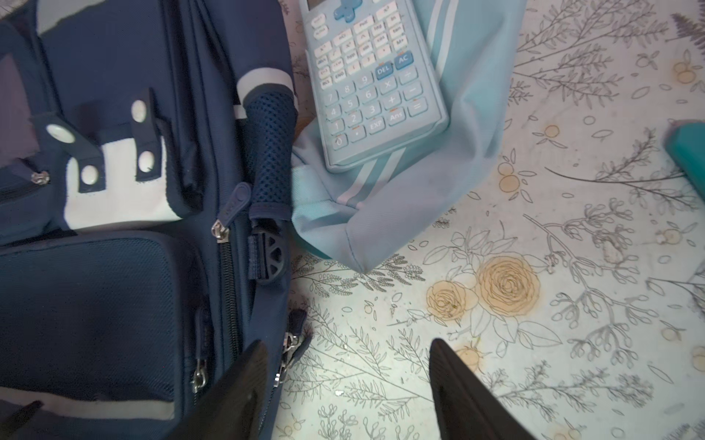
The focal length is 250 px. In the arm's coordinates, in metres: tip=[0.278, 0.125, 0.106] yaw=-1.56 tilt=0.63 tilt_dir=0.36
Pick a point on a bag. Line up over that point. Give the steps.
Bag: pixel (145, 190)
Spot straight below the gripper: (376, 300)
Gap right in the image ≈ -0.150 m
Gap up in the image ≈ 0.076 m
Image right, in the arm's axes = (cos(yaw), sin(yaw)) = (cos(-1.56), sin(-1.56)) = (0.011, -1.000)
Image up, in the arm's axes = (-sin(yaw), cos(yaw)) = (1.000, 0.011)
Move = gap right × image right + gap up × image up = -0.150 × (0.011, -1.000) + 0.076 × (1.000, 0.011) = (0.074, 0.151) m
Goal = tip + move = (0.278, 0.125) + (0.074, 0.151) = (0.352, 0.276) m
Distance to move = √(0.074² + 0.151²) = 0.168 m
Lined up already (within 0.02 m)? 0.168 ≥ 0.02, so no
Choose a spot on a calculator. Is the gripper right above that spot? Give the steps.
Calculator: pixel (380, 107)
Spot straight below the gripper: (376, 300)
Gap right in the image ≈ 0.010 m
Gap up in the image ≈ 0.120 m
Image right, in the arm's axes = (cos(yaw), sin(yaw)) = (cos(-1.56), sin(-1.56)) = (0.011, -1.000)
Image up, in the arm's axes = (-sin(yaw), cos(yaw)) = (1.000, 0.011)
Move = gap right × image right + gap up × image up = 0.010 × (0.011, -1.000) + 0.120 × (1.000, 0.011) = (0.120, -0.009) m
Goal = tip + move = (0.278, 0.125) + (0.120, -0.009) = (0.398, 0.116) m
Distance to move = √(0.120² + (-0.009)²) = 0.120 m
Lined up (within 0.02 m)? 0.120 ≥ 0.02, so no
